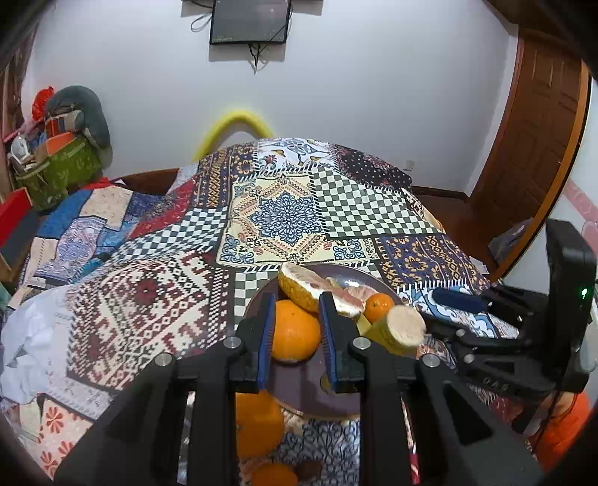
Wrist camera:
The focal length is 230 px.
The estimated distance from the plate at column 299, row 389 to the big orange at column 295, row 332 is 0.059 meters.
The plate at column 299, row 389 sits 0.185 meters from the camera.
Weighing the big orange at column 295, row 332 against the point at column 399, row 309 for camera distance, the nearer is the point at column 399, row 309.
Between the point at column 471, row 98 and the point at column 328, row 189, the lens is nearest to the point at column 328, row 189.
